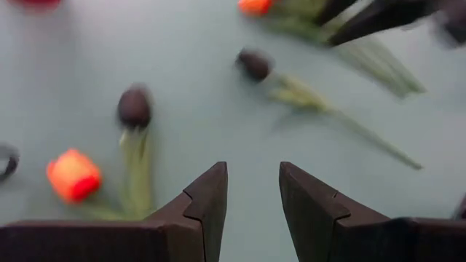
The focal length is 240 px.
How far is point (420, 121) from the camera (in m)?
0.389
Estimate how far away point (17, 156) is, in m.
0.220
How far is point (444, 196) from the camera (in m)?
0.365
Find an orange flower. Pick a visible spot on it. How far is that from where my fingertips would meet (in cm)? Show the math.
Where the fingertips would meet: at (256, 174), depth ≈ 11.0 cm
Orange flower: at (73, 175), depth ≈ 20.6 cm
Forward = object depth - fingertip depth = 20.6 - 11.0 = 9.6 cm
Right of the fingertips ≈ -15.3 cm
Down from the fingertips ≈ 1.8 cm
Distance = sqrt(forward^2 + right^2 + down^2) = sqrt(9.6^2 + (-15.3)^2 + 1.8^2) = 18.2 cm
